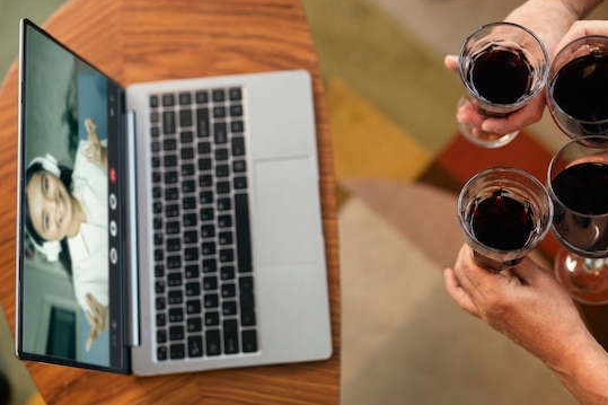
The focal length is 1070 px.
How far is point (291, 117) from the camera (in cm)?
118.7
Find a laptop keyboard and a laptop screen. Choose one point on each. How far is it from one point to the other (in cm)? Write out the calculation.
Laptop keyboard: at (202, 226), depth ~ 116.9 cm
Laptop screen: at (67, 210), depth ~ 106.0 cm
Difference in the image plane ~ 12.1 cm
Depth difference = 116.9 - 106.0 = 10.9 cm
Distance = sqrt(difference in the image plane**2 + depth difference**2) = sqrt(12.1**2 + 10.9**2) = 16.3 cm
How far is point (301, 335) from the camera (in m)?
1.129
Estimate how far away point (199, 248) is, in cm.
116.4
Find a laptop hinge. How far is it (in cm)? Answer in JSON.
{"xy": [131, 232], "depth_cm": 115.4}
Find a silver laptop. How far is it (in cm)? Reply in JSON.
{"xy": [165, 219], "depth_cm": 116.9}
